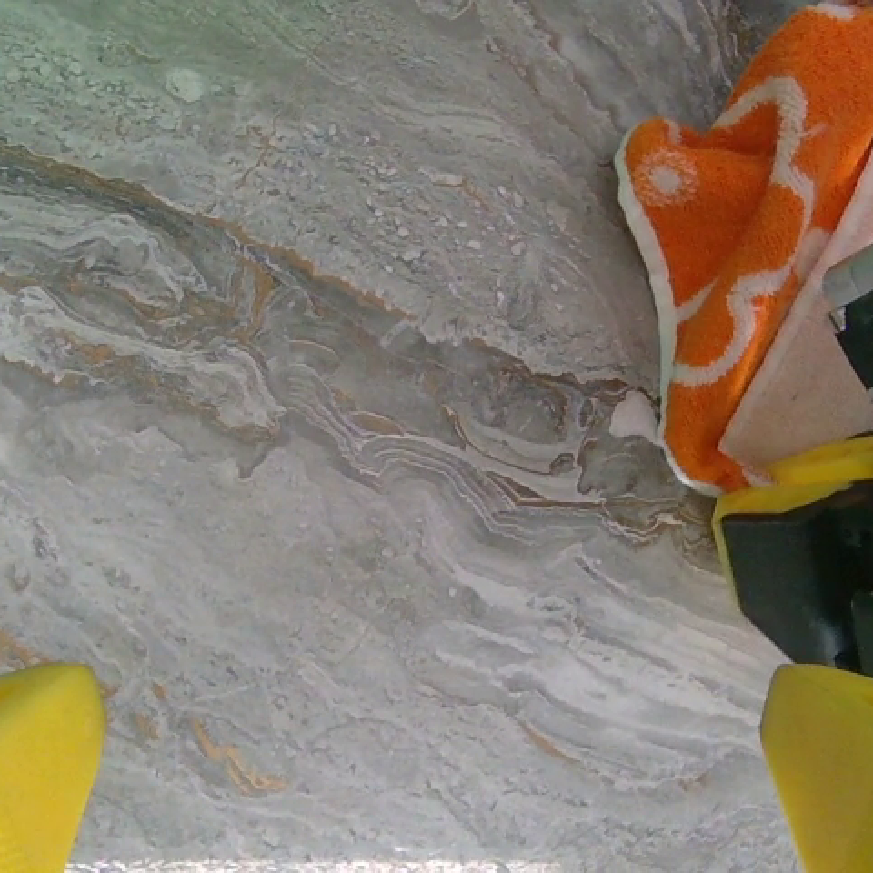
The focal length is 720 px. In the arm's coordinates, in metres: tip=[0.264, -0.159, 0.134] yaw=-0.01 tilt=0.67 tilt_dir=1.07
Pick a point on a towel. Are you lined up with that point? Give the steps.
Towel: at (855, 126)
Where the gripper would land if it went straight down: (284, 612)
Gap right in the image ≈ 0.166 m
Gap up in the image ≈ 0.149 m
Image right, in the arm's axes = (cos(yaw), sin(yaw)) = (cos(-0.01), sin(-0.01)) = (1.000, -0.010)
Image up, in the arm's axes = (-sin(yaw), cos(yaw)) = (0.010, 1.000)
Move = gap right × image right + gap up × image up = 0.166 × (1.000, -0.010) + 0.149 × (0.010, 1.000) = (0.167, 0.147) m
Target = tip + move = (0.264, -0.159) + (0.167, 0.147) = (0.431, -0.012) m
Length of the move = √(0.167² + 0.147²) = 0.222 m
Lined up (within 0.02 m)? 0.222 ≥ 0.02, so no
